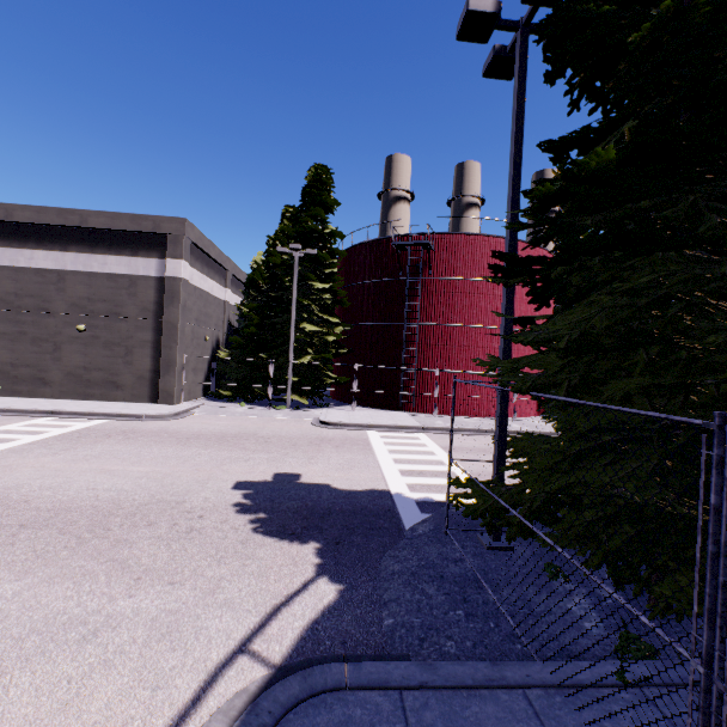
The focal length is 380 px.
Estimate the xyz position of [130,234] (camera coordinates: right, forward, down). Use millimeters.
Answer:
(-13518, 22413, -7520)

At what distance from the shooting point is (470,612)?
5.28 meters

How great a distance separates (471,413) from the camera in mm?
25514

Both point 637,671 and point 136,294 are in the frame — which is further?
point 136,294

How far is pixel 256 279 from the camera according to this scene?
27.5 m

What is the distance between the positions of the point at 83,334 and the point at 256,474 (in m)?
17.8

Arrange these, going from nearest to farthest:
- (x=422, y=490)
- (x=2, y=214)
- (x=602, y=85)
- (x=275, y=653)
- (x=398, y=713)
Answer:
(x=398, y=713) → (x=275, y=653) → (x=602, y=85) → (x=422, y=490) → (x=2, y=214)

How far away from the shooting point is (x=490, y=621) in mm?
5117

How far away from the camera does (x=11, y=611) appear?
16.5 feet

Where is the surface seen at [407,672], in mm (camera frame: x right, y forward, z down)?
(462, 3991, 3198)

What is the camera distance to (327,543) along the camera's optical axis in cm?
727

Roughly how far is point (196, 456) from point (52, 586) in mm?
7324

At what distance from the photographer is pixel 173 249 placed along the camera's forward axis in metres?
22.3

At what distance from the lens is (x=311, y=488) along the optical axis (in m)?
10.3

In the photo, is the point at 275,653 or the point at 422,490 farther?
the point at 422,490

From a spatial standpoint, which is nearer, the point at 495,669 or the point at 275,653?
the point at 495,669

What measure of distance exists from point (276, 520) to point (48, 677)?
4.34 meters

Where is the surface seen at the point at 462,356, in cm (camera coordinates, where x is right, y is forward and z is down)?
(665, 2547, -46)

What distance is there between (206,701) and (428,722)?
2203 millimetres

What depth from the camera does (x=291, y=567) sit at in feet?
21.0

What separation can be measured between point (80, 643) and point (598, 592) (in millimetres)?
7068

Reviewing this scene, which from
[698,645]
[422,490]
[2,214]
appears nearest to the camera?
[698,645]

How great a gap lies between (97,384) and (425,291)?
20.8 metres
